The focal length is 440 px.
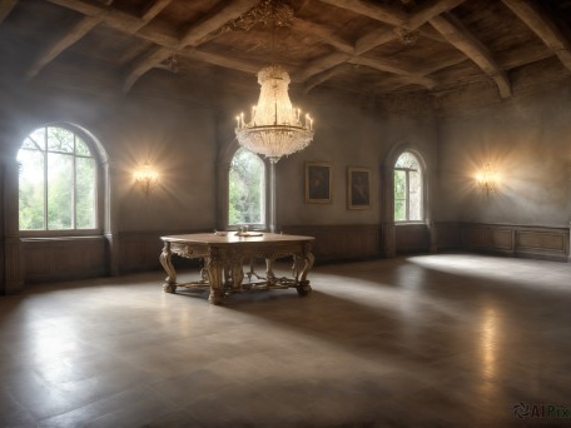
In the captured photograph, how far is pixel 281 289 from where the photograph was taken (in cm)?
713

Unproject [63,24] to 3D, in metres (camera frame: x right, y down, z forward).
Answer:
(-3.33, -2.85, 6.36)

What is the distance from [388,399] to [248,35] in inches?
245

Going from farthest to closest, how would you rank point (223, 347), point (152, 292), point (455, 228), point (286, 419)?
point (455, 228)
point (152, 292)
point (223, 347)
point (286, 419)

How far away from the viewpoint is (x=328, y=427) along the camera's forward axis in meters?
2.67

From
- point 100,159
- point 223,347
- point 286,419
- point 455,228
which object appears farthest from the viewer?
point 455,228

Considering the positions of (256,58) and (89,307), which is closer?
(89,307)

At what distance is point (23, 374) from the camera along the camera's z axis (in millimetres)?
3357

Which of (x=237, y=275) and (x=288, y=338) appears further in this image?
(x=237, y=275)

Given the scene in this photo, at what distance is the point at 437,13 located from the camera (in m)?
6.52

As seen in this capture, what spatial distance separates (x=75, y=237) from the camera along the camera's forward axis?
313 inches

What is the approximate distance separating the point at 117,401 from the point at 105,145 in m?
6.14

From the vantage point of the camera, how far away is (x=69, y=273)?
25.5ft

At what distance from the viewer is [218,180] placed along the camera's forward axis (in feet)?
31.0

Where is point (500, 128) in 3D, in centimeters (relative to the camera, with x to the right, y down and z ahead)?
(540, -217, 1159)

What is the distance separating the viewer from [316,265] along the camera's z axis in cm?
1018

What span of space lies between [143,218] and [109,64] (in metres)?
2.98

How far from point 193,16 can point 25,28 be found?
2.56 meters

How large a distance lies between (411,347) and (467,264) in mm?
6543

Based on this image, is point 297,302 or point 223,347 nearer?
point 223,347

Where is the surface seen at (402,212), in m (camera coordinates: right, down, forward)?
(3.23, -0.05, 12.55)

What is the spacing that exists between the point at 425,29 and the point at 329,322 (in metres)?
5.33

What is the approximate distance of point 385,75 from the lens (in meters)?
10.2
